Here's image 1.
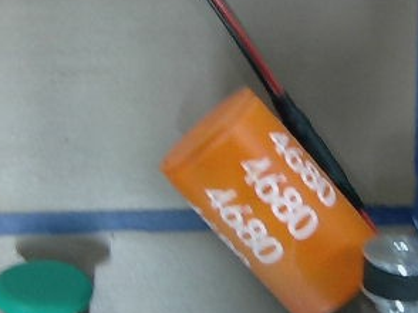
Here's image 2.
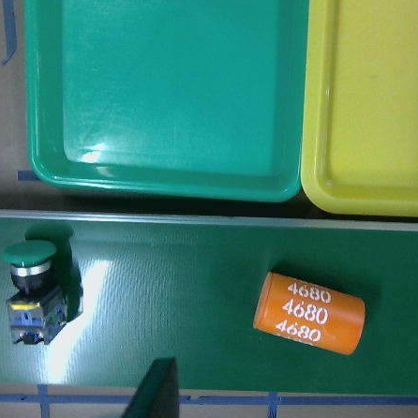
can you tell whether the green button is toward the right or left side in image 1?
left
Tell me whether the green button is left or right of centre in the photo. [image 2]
left
